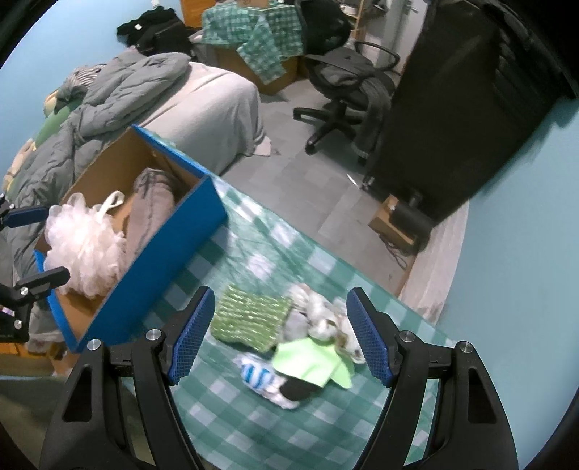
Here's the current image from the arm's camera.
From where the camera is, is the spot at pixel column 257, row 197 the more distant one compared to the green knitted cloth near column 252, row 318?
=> yes
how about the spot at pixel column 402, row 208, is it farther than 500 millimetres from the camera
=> yes
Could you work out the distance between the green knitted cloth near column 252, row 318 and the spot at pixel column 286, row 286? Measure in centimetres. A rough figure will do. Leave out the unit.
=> 7
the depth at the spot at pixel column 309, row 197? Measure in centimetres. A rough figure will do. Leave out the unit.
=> 117
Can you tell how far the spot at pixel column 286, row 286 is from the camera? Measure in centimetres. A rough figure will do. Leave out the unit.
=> 31
